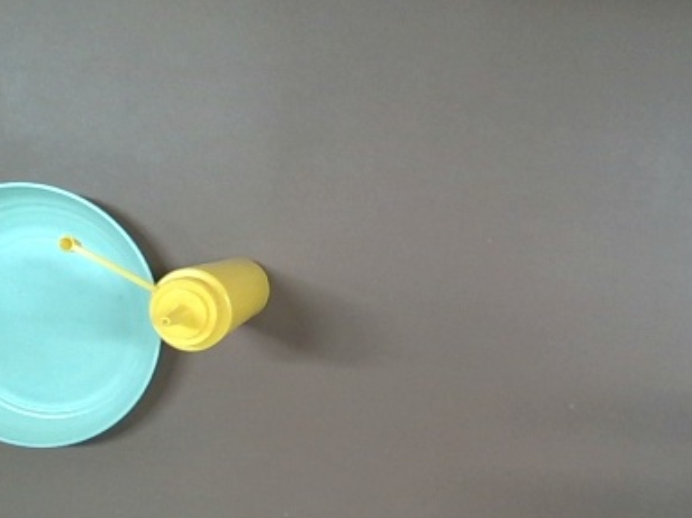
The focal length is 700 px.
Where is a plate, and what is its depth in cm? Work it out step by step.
Location: (31, 342)
Opposite edges: (13, 182), (42, 446)
Size in the image = √((42 − 13)² + (446 − 182)²) = 266 px
Real size ≈ 19.9 cm
Distance from the camera = focal length × real size / size in the image = 700 × 19.9 / 266 = 52.4 cm
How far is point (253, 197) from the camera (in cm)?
52.3
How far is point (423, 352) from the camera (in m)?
0.539
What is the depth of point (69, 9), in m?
0.505
